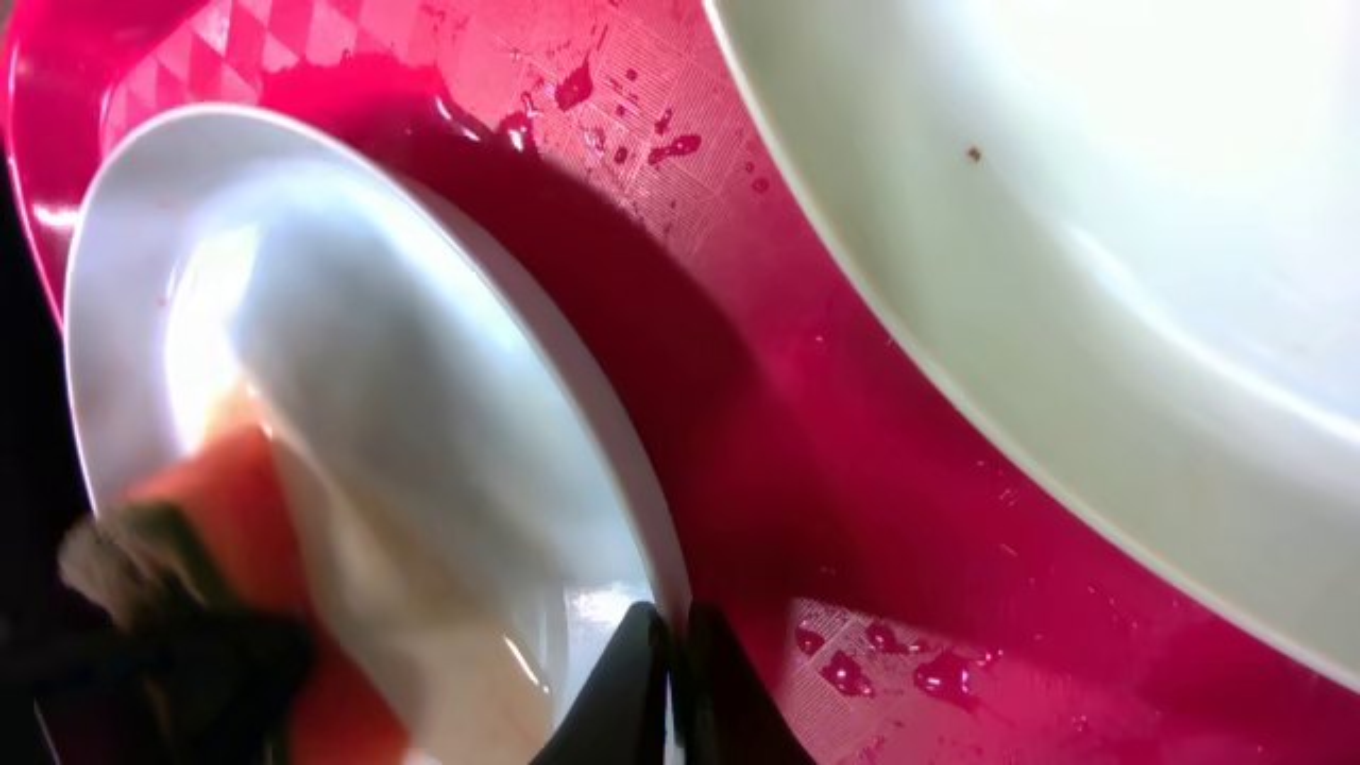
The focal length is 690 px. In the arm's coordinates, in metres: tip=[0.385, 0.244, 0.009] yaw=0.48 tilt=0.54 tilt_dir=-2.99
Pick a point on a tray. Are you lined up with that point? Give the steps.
Tray: at (853, 530)
Where the gripper would land: (726, 577)
Offset right in the picture ≈ 0.019 m
Offset up in the picture ≈ 0.013 m
Picture right, in the arm's axes = (cos(yaw), sin(yaw)) = (cos(0.48), sin(0.48)) = (0.887, 0.462)
Picture up, in the arm's axes = (-sin(yaw), cos(yaw)) = (-0.462, 0.887)
Move = offset right · picture right + offset up · picture up = 0.019 · (0.887, 0.462) + 0.013 · (-0.462, 0.887) = (0.011, 0.020) m
Target = tip + move = (0.385, 0.244) + (0.011, 0.020) = (0.396, 0.264) m
Distance to move = √(0.011² + 0.020²) = 0.023 m
Lined up (within 0.02 m)? 0.023 ≥ 0.02, so no
